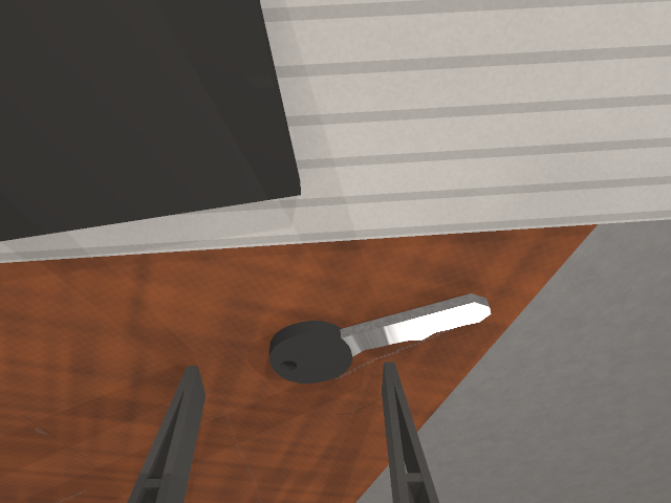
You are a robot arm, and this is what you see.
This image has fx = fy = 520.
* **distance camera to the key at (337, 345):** 12.1 centimetres
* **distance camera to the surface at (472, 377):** 177.7 centimetres
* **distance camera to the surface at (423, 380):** 14.0 centimetres
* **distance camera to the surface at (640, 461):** 230.9 centimetres
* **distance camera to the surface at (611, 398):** 193.1 centimetres
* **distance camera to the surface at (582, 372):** 180.0 centimetres
